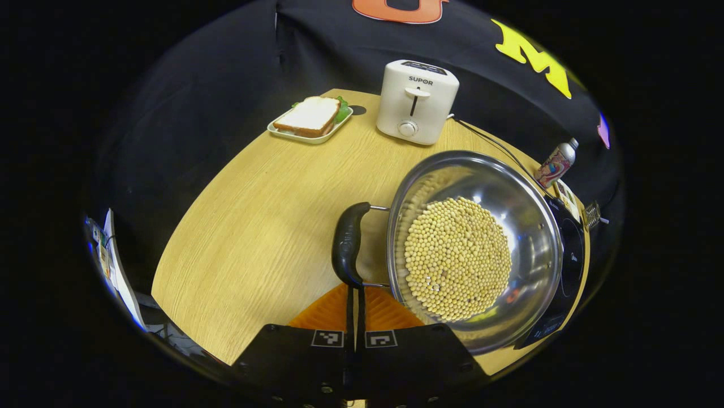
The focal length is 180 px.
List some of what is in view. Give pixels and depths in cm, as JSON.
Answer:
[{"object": "pot", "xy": [475, 249], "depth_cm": 20.1}, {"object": "table", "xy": [255, 226], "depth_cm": 19.1}]

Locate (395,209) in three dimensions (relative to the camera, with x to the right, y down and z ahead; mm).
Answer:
(30, 2, 151)

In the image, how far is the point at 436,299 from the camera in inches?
6.54

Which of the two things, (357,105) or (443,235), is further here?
(357,105)

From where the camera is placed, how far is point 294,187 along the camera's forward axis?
0.225 meters

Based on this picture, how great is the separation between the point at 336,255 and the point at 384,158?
0.204 meters

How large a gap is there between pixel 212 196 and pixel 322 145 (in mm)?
198

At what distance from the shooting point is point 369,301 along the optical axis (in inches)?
4.20

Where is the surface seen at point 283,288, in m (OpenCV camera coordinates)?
(-0.079, 0.095, 0.158)

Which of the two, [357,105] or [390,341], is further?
[357,105]

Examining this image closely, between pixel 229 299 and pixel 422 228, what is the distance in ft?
0.831

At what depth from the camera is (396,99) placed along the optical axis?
0.227 m

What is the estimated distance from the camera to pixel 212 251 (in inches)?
6.46

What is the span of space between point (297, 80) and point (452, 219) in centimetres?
62.4

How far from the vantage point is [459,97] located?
1.158ft

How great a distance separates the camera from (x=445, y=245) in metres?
0.204

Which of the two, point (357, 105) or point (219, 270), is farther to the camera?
point (357, 105)

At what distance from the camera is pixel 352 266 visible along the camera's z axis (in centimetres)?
12.1
